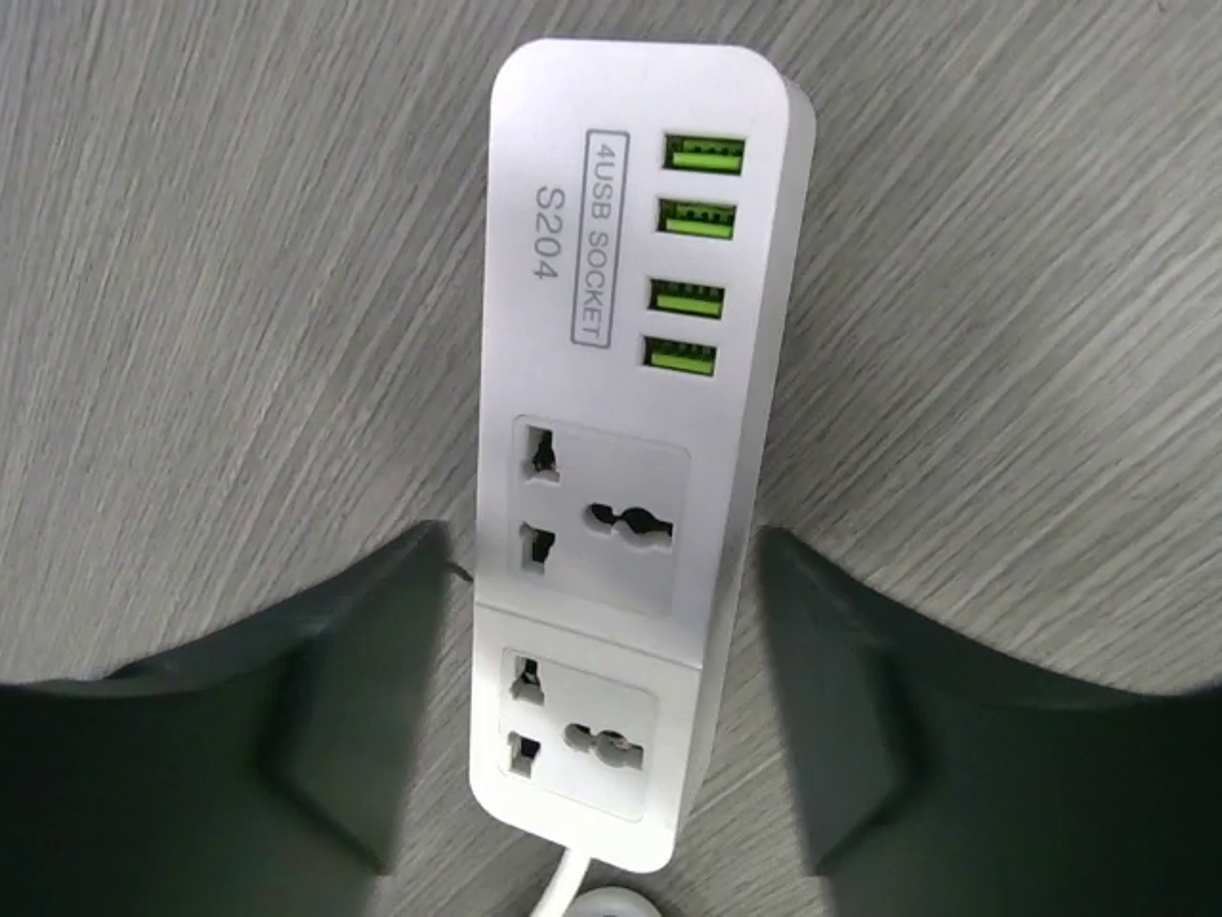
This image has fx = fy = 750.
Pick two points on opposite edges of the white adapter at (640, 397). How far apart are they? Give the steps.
Physical size ≈ 14.9 cm
Opposite edges: (619, 865), (656, 45)
Apparent size = √((656 − 619)² + (865 − 45)²) = 821 px
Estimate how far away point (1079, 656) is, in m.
0.143
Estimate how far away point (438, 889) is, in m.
0.228
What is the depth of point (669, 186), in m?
0.112
